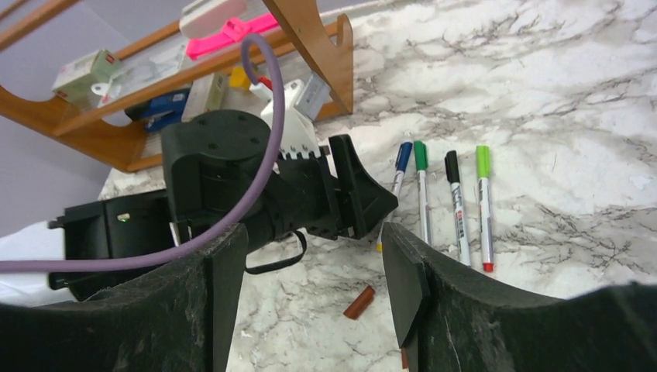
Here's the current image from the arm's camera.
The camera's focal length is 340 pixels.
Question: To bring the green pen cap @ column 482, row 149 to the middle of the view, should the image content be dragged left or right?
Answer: left

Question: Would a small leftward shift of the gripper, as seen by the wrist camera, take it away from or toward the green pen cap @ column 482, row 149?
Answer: away from

